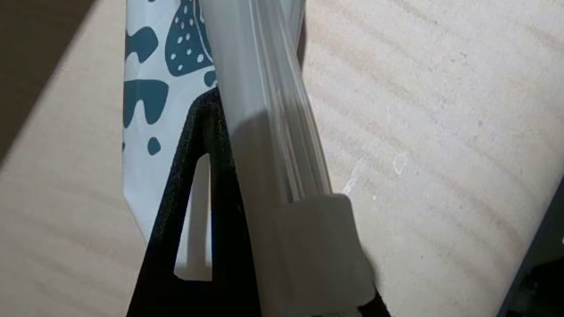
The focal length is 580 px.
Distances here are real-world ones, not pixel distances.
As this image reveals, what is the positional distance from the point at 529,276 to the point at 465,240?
0.583m

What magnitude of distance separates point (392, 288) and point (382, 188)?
38 millimetres

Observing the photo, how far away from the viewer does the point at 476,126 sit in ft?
0.788

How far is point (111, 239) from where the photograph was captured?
23.1cm

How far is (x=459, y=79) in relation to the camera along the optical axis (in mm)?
243

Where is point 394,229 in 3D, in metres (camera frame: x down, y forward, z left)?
(0.027, 0.234, -0.041)

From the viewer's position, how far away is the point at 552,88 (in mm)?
245

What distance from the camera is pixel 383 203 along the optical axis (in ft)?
0.771

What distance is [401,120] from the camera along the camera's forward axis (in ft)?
0.787

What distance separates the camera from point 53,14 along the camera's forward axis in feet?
0.811

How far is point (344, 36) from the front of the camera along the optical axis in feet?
0.804

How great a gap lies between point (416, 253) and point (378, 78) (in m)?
0.069

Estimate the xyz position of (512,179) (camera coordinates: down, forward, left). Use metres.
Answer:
(0.008, 0.240, -0.086)

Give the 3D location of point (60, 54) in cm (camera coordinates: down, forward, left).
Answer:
(-4.6, 24.4, 9.8)

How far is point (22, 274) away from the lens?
0.750ft

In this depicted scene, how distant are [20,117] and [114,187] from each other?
5.4cm

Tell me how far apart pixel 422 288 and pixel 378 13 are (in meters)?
0.110

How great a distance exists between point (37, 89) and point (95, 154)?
4.0cm
